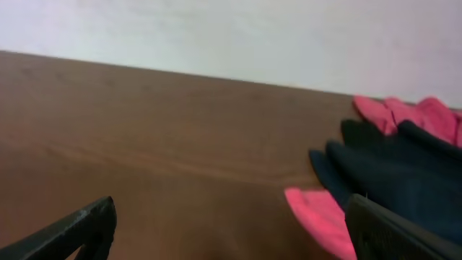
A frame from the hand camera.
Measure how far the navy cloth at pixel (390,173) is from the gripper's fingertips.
270 millimetres from the fingertips.
